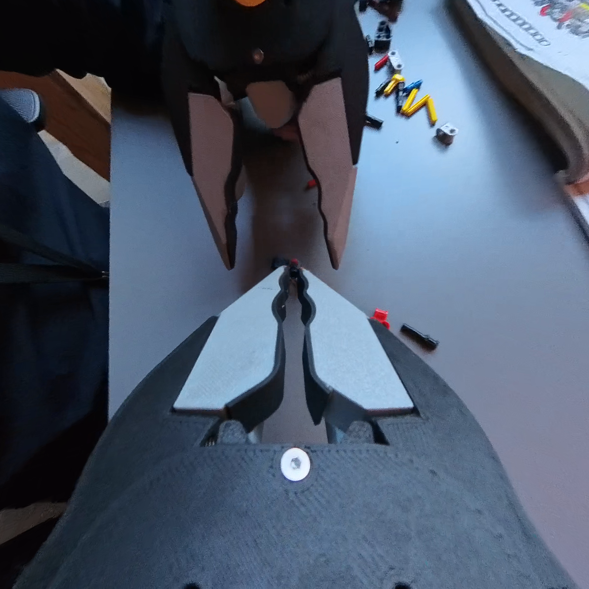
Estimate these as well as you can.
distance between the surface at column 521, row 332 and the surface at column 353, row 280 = 11 centimetres
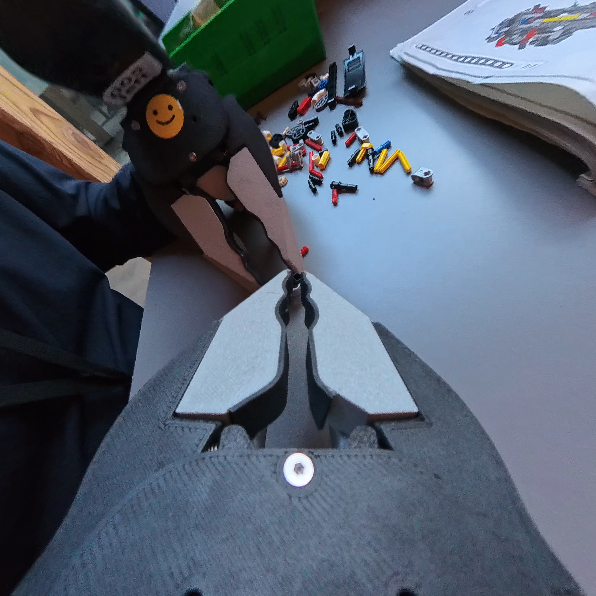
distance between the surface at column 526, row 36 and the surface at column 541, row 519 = 29 centimetres
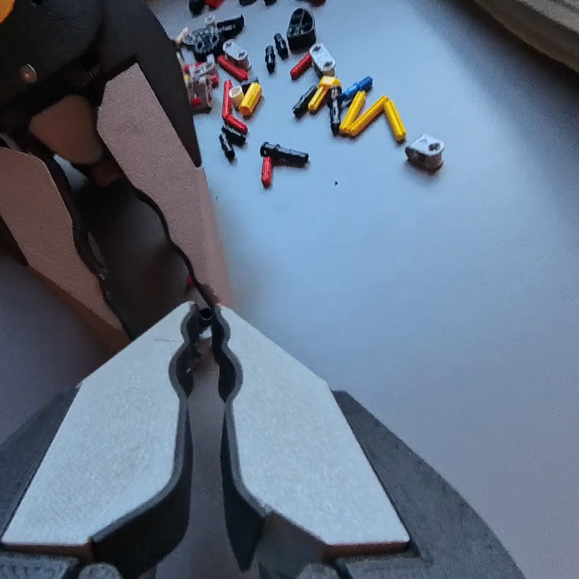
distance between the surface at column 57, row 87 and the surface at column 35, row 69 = 1 centimetre
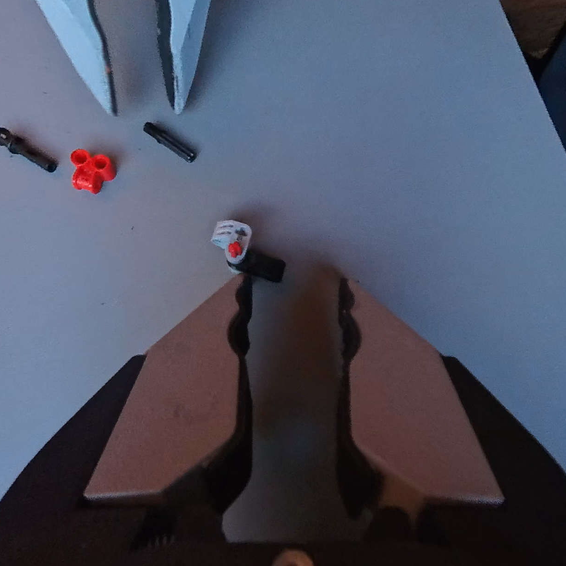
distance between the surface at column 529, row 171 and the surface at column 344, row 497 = 17 centimetres
